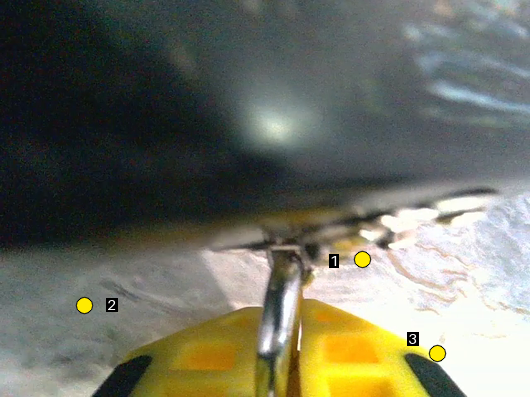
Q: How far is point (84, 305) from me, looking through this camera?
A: Estimated at 8.1 centimetres.
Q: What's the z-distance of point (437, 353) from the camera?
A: About 14.4 centimetres from the camera.
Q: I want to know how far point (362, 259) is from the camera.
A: Depth: 13.3 centimetres.
